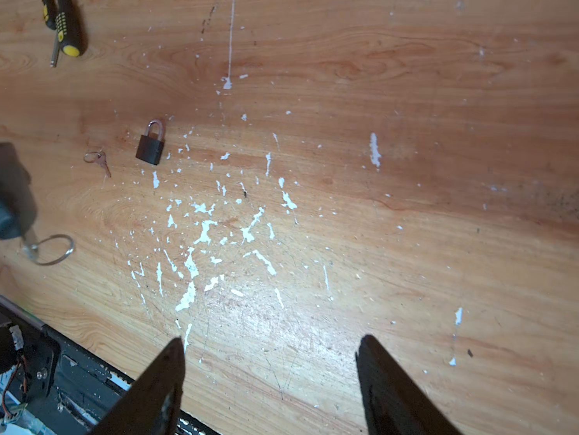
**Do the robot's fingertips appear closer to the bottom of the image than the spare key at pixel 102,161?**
yes

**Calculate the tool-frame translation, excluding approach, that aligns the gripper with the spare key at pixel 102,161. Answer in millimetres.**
left 234 millimetres; down 31 millimetres

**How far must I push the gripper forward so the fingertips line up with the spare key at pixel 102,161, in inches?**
approx. 11.4 inches

